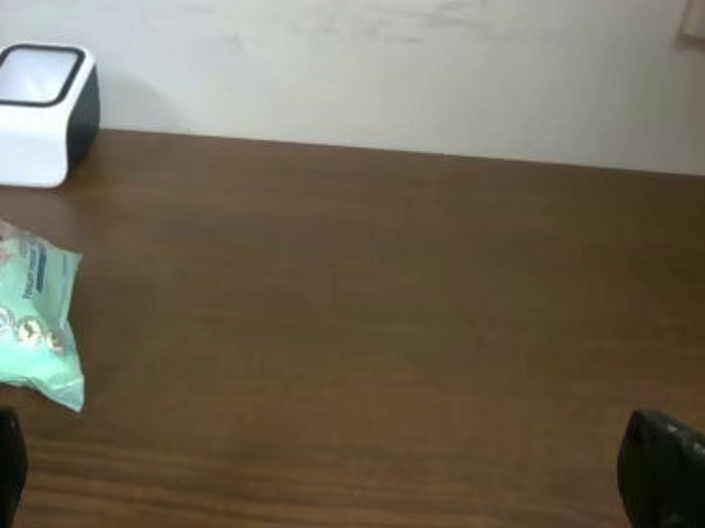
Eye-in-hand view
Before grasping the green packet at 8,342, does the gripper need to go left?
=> Yes
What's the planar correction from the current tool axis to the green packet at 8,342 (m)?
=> 0.154 meters left; 0.109 meters down
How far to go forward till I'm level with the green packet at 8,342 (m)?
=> 0.171 meters
